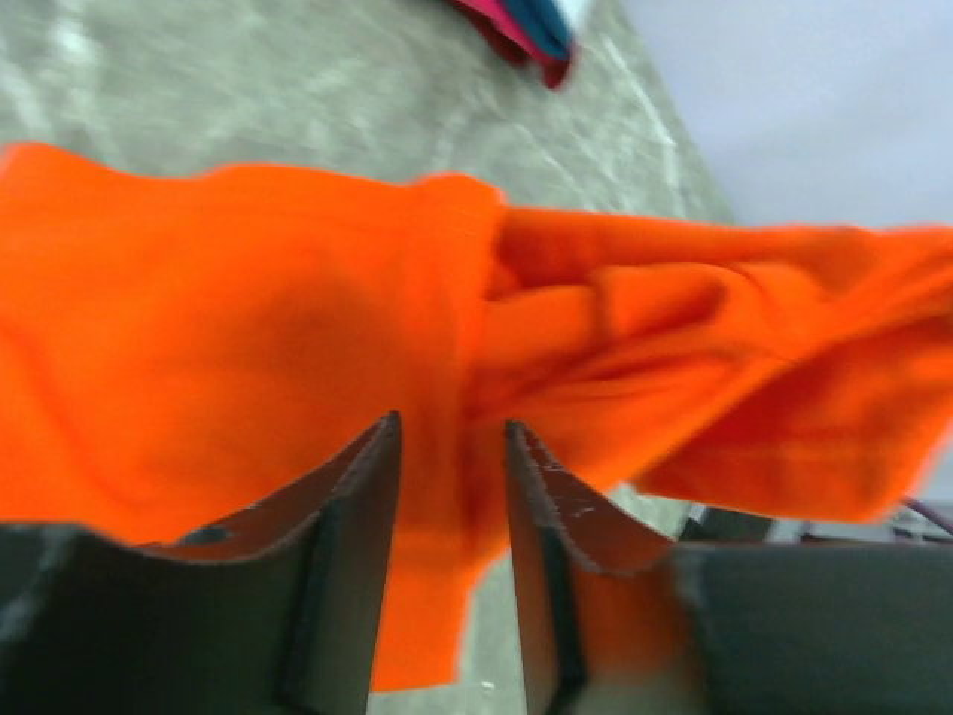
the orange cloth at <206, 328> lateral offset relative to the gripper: 84mm left
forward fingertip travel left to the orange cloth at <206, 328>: 48mm
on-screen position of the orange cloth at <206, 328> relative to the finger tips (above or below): above
